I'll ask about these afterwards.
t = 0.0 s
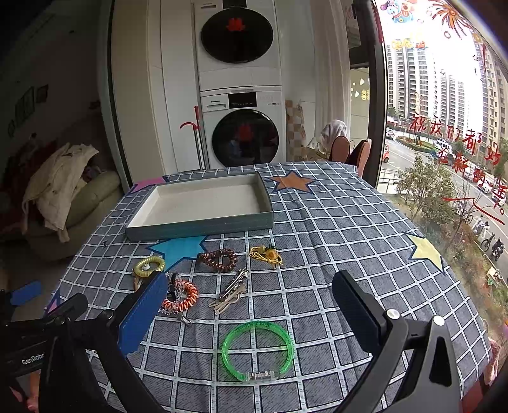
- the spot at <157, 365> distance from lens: 15.6 centimeters
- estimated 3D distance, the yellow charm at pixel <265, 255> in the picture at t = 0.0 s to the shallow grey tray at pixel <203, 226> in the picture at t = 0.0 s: 12.5 centimeters
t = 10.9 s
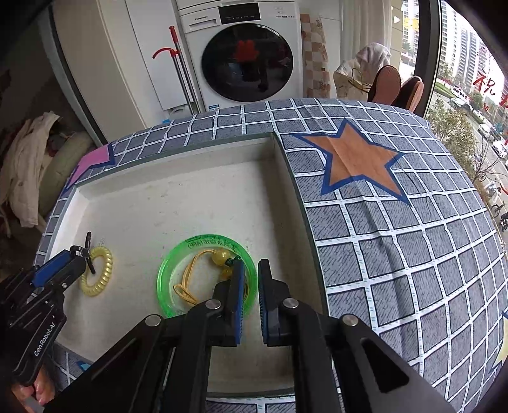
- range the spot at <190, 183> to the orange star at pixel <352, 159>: 18.9 centimeters
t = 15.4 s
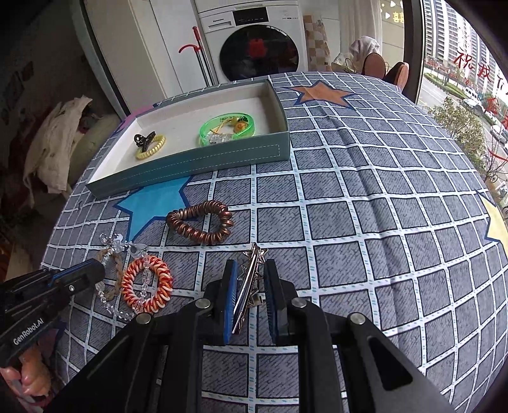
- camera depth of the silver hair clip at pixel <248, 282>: 12.8 centimeters
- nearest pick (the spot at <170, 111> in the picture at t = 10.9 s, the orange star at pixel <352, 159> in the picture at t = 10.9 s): The orange star at pixel <352, 159> in the picture at t = 10.9 s
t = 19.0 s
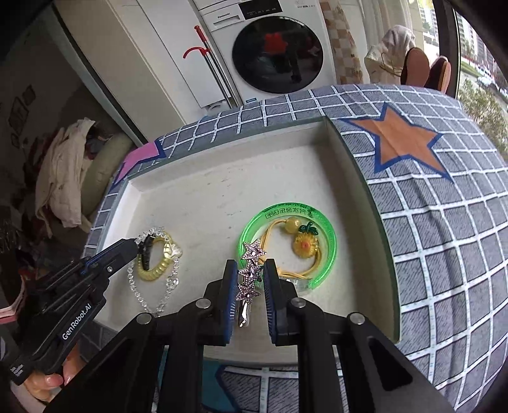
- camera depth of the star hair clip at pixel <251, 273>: 13.5 centimeters
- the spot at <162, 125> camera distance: 87.2 centimeters
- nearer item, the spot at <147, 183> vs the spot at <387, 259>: The spot at <387, 259>
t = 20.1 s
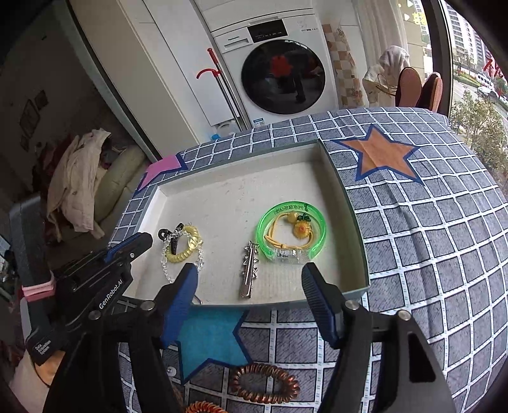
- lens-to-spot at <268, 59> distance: 83.1 centimeters
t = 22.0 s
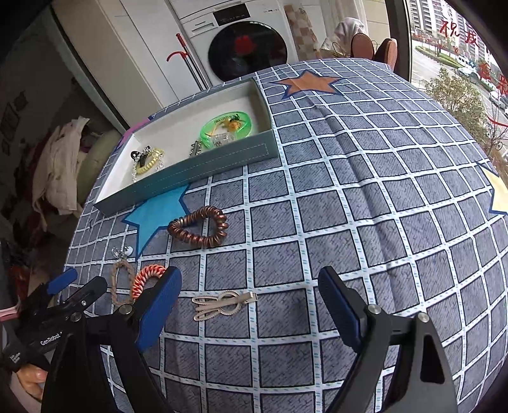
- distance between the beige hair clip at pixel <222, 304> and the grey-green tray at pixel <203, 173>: 14.7 centimeters
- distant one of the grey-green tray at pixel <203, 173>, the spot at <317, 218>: The grey-green tray at pixel <203, 173>
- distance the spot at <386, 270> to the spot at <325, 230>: 6.0 centimeters
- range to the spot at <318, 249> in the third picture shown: 14.2 centimeters
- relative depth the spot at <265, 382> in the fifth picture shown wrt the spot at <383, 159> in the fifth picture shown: -10.4 centimeters
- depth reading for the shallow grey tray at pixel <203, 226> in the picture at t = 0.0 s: 34.4 centimeters
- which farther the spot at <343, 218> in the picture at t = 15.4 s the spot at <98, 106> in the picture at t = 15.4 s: The spot at <98, 106> in the picture at t = 15.4 s
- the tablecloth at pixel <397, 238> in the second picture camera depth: 13.9 centimeters
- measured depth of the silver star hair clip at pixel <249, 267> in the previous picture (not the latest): 20.1 centimeters
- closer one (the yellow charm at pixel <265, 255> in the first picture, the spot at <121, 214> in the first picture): The yellow charm at pixel <265, 255> in the first picture
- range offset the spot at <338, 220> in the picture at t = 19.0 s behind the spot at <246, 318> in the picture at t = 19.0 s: 2.9 centimeters
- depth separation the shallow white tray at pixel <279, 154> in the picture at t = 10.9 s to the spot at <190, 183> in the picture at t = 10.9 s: 2.9 centimeters
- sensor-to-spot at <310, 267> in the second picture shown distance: 11.7 centimeters
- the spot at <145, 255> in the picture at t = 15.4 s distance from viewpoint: 16.1 centimeters
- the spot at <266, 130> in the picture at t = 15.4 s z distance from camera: 24.4 centimeters
